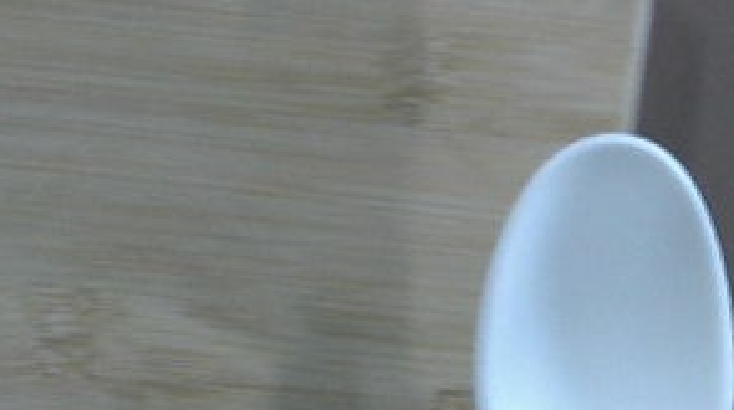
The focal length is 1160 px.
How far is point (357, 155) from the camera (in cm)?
23.9
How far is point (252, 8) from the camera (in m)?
0.24
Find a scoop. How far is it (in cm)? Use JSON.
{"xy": [605, 344], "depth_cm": 16.0}
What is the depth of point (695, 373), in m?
0.16
